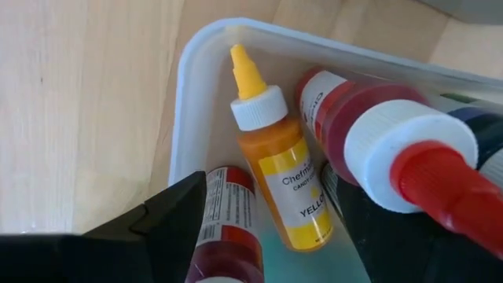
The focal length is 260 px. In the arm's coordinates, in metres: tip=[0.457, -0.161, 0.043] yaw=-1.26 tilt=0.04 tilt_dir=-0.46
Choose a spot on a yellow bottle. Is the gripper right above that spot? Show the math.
Yellow bottle: at (285, 169)
Going straight down, the gripper lands at: (271, 167)
Error right in the picture ≈ 0.007 m
Error up in the picture ≈ -0.001 m
Picture right, in the arm's axes = (cos(yaw), sin(yaw)) = (cos(-1.26), sin(-1.26)) = (0.306, -0.952)
Picture up, in the arm's axes = (-sin(yaw), cos(yaw)) = (0.952, 0.306)
Move = error right · picture right + error up · picture up = 0.007 · (0.306, -0.952) + (-0.001) · (0.952, 0.306) = (0.001, -0.007) m
Goal = tip + move = (0.457, -0.161) + (0.001, -0.007) = (0.458, -0.168) m
Length of the move = √(0.001² + (-0.007)²) = 0.007 m
Lined up (within 0.02 m)? 0.007 < 0.02, so yes
